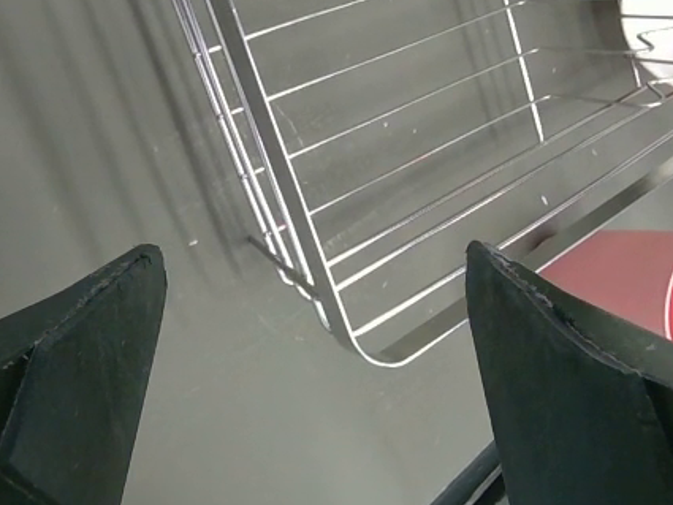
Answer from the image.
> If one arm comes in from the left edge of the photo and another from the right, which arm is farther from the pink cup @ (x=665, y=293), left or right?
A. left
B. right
A
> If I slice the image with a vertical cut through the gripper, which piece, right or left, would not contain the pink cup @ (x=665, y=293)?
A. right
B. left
B
